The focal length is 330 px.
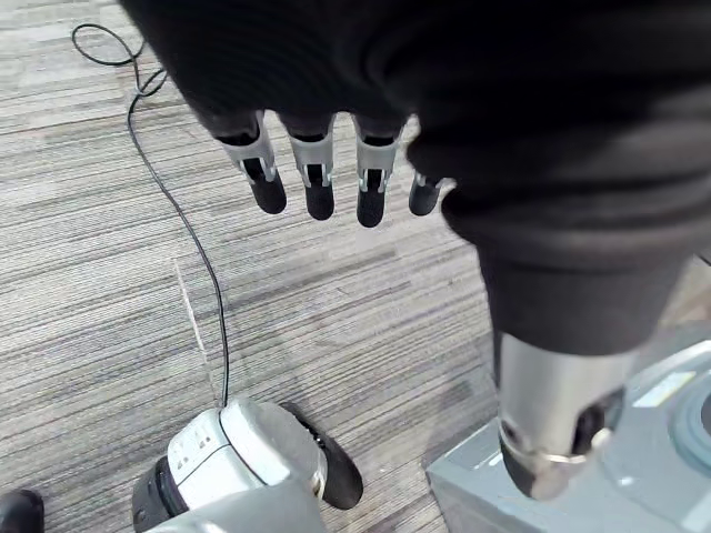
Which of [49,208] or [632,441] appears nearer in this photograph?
[632,441]

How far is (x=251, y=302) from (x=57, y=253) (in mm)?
317

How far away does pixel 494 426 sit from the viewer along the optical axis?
56.6 cm

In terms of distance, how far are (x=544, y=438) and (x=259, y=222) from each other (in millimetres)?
619

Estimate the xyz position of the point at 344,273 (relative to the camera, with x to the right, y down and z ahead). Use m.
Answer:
(-0.037, -0.007, 0.650)

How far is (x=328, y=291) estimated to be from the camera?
631 millimetres

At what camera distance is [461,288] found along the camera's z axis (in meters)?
0.697

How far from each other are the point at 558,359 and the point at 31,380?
0.683 metres

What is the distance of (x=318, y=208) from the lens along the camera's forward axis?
17.5cm

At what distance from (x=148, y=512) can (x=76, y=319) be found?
1.458ft

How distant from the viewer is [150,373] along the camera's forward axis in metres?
0.526

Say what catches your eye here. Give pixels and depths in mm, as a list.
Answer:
- grey striped floor [111,290]: 552 mm

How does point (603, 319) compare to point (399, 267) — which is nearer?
point (603, 319)

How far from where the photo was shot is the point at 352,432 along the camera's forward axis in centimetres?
56.3

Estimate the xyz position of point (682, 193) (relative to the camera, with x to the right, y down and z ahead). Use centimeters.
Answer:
(3.6, -1.0, 3.8)

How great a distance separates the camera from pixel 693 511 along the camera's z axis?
248 millimetres

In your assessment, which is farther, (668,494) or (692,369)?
(692,369)

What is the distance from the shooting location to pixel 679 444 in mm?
321
